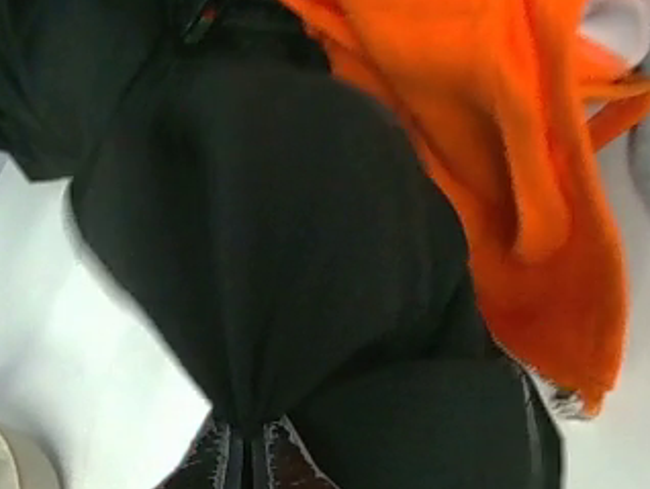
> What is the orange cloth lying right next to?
The black fabric
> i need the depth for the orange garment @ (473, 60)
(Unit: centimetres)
37.5 cm
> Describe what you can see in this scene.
A piece of black fabric is bunched up at the tips of a gripper at the bottom of the view. An orange cloth lies beside it on a white surface, and part of a pale, rounded object shows in the lower left corner.
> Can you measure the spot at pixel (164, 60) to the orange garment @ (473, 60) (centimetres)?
18.3 cm
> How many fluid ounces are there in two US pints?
Two US pints are 32 US fluid ounces.
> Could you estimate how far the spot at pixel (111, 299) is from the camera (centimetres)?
60.0 cm
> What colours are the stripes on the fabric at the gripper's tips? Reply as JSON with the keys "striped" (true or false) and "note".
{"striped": false, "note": "The fabric at the gripper's tips has no visible stripes; it looks plain black."}
